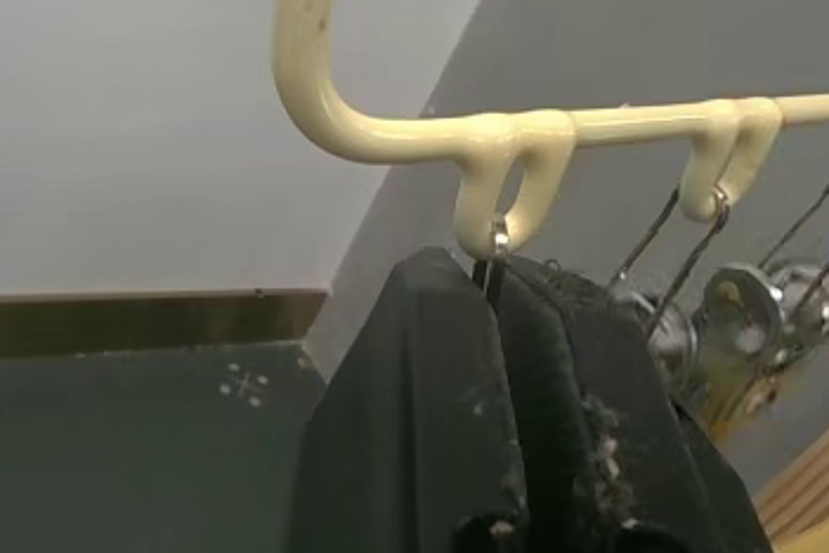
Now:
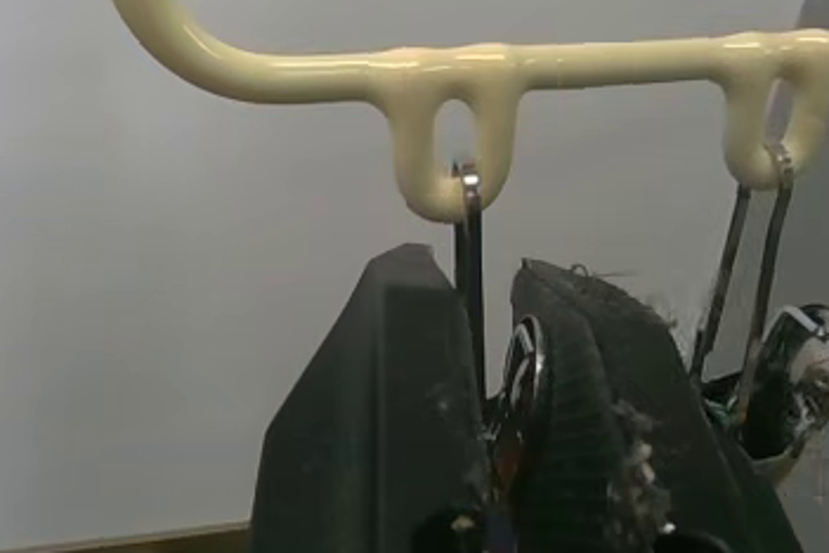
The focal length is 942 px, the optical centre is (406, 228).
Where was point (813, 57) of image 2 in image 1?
moved
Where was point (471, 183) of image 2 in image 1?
moved
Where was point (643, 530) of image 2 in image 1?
on the gripper
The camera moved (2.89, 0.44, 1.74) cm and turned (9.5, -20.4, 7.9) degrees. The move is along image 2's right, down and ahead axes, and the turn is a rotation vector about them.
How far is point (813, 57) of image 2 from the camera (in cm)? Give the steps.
Match in image 1: it moved, so can't triangulate
Depth by eye ~ 14.5 cm
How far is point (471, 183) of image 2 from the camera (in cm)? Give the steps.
Match in image 1: it moved, so can't triangulate
Depth by eye ~ 12.7 cm
